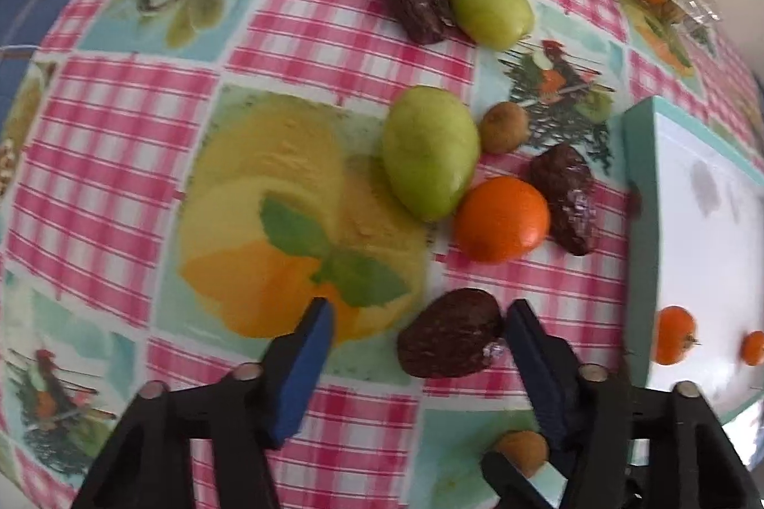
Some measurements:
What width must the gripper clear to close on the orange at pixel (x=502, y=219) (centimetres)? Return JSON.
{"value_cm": 3.8}
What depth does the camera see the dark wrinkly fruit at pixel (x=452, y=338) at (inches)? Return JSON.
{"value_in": 4.6}
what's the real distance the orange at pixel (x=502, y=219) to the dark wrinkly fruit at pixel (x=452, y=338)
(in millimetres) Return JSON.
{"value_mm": 46}
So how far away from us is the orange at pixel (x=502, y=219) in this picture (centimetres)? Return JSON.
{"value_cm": 12.2}
